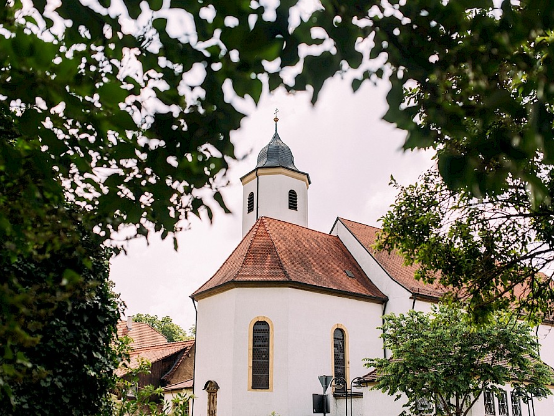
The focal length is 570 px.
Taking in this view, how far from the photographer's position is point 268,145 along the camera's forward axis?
35.2 metres

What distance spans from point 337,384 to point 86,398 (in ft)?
53.7

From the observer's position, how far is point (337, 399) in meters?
22.1

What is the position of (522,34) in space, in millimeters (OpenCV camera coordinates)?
(914, -645, 2116)

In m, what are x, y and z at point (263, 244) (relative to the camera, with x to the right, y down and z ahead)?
(-0.60, 1.58, 24.84)

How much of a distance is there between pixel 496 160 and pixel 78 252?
1.93m

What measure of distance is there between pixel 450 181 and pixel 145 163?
145cm

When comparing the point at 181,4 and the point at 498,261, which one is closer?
the point at 181,4

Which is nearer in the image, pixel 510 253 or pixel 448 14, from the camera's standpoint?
pixel 448 14

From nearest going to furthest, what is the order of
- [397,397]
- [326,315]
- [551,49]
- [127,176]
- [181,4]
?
1. [551,49]
2. [181,4]
3. [127,176]
4. [397,397]
5. [326,315]

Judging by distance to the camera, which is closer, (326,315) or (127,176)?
(127,176)

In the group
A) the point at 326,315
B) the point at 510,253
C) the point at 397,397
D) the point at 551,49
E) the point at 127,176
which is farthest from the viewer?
the point at 326,315

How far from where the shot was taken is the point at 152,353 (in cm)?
3615

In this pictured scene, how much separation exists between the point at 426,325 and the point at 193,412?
11.3m

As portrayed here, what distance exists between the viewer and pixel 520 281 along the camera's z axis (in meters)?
9.88

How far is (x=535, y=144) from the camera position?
183 centimetres

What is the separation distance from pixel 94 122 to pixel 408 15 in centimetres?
140

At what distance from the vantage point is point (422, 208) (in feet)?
34.5

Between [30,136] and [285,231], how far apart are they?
24434mm

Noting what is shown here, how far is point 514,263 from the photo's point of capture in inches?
365

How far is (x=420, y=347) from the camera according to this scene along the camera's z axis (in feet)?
52.6

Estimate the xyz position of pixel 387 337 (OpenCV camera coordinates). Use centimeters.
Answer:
(332, 390, 1708)

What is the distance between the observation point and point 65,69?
185cm
